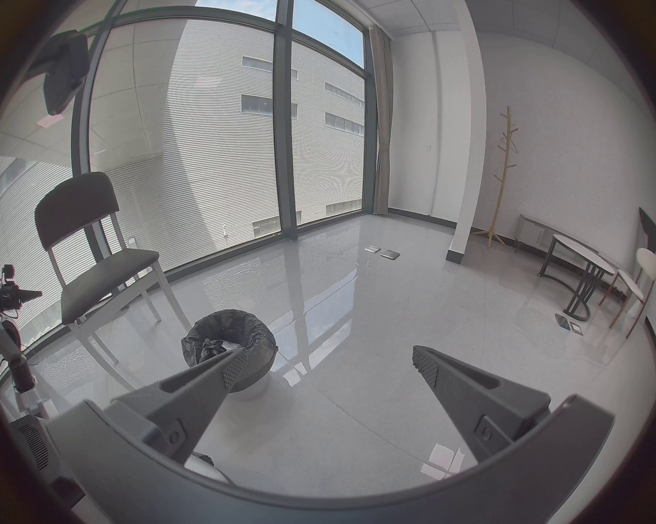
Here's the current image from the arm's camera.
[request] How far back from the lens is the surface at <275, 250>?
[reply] Estimated at 1.442 m.
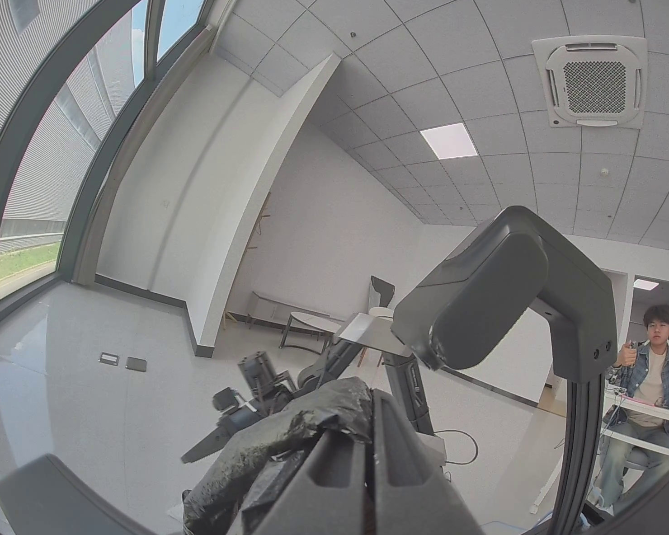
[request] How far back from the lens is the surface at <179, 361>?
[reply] Estimated at 1.379 m.
